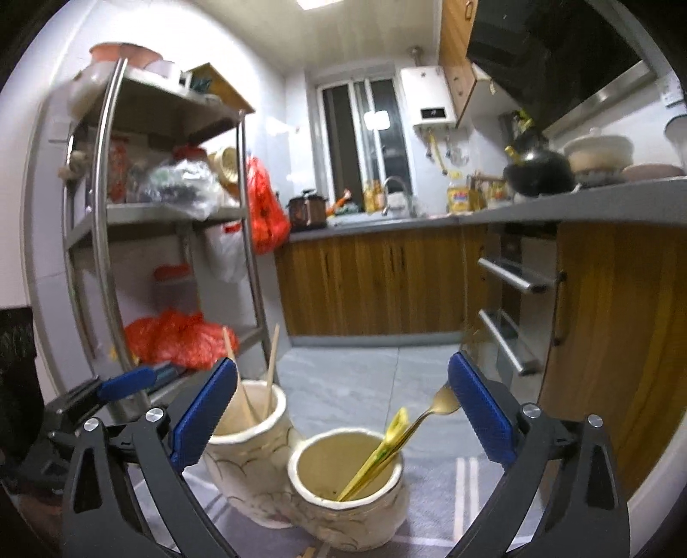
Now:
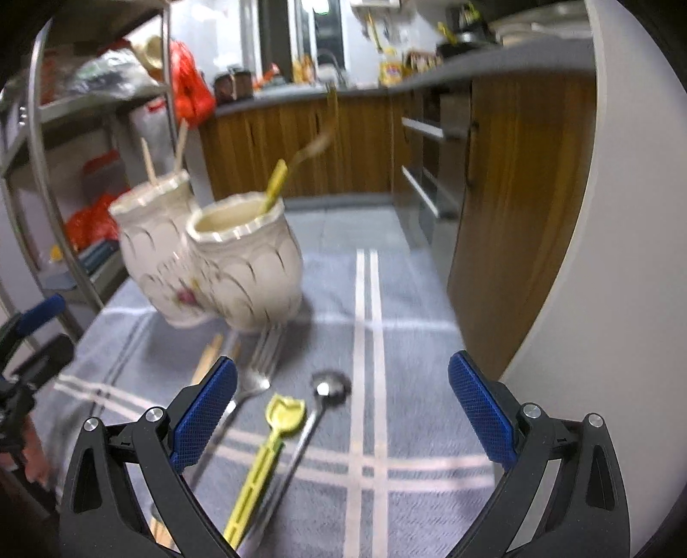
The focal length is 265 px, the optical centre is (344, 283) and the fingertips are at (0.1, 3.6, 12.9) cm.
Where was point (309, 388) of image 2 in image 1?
out of view
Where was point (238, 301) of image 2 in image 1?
[343, 542]
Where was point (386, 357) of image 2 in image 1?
out of view
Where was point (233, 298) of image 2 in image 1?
[338, 540]
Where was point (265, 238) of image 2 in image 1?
[383, 501]
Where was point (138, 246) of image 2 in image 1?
[228, 475]
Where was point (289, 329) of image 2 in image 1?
[386, 546]
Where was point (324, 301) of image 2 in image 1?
[423, 519]
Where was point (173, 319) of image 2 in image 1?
[257, 520]
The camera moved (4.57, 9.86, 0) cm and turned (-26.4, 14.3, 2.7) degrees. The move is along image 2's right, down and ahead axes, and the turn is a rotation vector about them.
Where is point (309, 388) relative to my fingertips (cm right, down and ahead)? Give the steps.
In image 1: out of view, so can't triangulate
Depth ≈ 17.5 cm
Right of the camera ≈ -2.4 cm
Down from the camera ≈ 7.4 cm
Offset = (right, down, depth) - fingertips = (-2.4, 7.4, 17.5) - (0.1, 3.6, 12.9) = (-2.5, 3.8, 4.6) cm
If I closed now, would that point be between the fingertips? no
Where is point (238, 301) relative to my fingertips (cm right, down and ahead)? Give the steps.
In image 1: (343, 542)
Lens distortion: too large to triangulate
Depth ≈ 18.3 cm
Right of the camera ≈ -7.8 cm
Down from the camera ≈ 1.3 cm
Offset = (right, down, depth) - fingertips = (-7.8, 1.3, 18.3) - (0.1, 3.6, 12.9) = (-7.9, -2.3, 5.4) cm
If I closed now, would that point be between the fingertips? no
